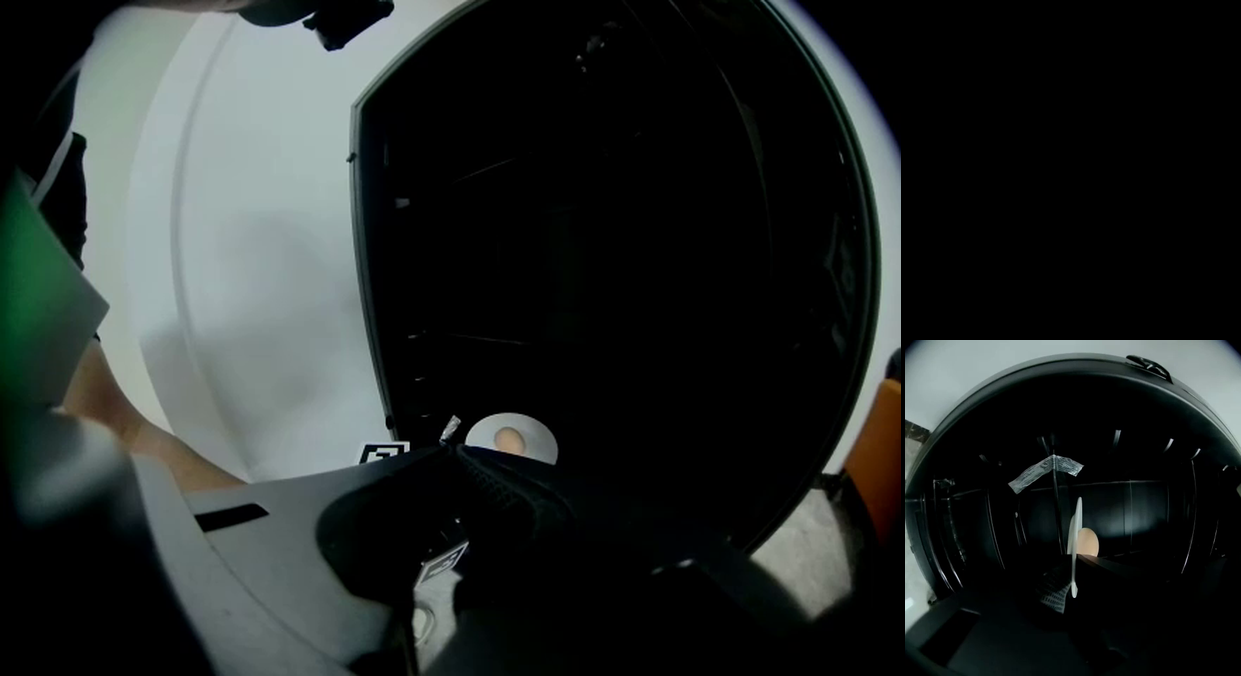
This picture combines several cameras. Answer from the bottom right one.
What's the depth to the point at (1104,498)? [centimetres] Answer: About 33.3 cm
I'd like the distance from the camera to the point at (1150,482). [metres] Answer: About 0.315 m
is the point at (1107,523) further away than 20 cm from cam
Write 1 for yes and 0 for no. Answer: 1
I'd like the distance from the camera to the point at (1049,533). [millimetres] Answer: About 354 mm
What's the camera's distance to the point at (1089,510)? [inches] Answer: About 13.4 in
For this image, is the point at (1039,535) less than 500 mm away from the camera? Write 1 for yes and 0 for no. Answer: 1
